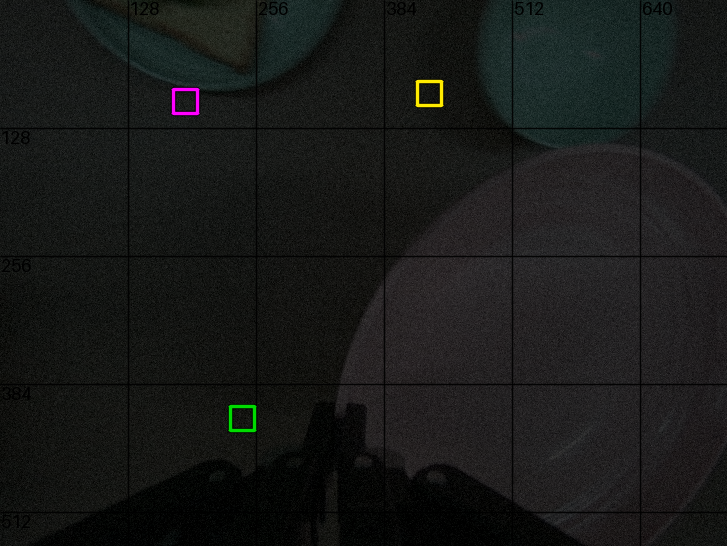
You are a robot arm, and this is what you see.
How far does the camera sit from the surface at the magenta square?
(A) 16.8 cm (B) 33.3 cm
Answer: B
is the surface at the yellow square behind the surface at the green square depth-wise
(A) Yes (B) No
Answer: B
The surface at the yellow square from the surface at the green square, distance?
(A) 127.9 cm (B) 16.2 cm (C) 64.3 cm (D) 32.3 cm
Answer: D
